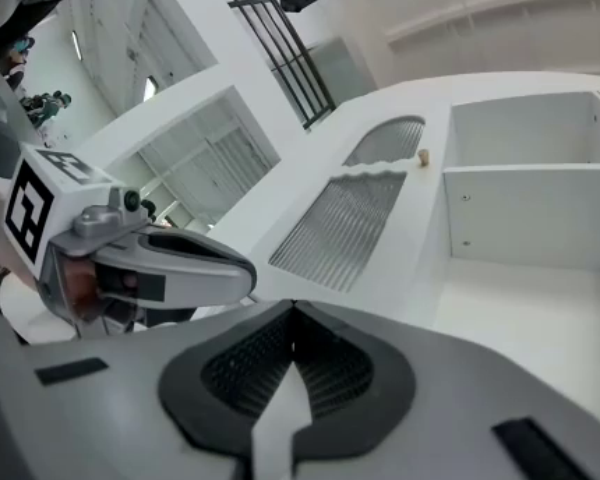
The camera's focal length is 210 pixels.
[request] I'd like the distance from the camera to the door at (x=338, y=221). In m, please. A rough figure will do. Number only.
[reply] 0.37
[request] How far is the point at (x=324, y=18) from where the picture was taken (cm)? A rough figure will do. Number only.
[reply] 218
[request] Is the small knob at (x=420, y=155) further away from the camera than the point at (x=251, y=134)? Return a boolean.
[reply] false
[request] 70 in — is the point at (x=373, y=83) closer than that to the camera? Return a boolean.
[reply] false
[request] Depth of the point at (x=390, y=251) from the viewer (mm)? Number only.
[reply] 261
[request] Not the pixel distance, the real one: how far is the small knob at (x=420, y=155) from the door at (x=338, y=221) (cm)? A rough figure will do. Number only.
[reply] 19
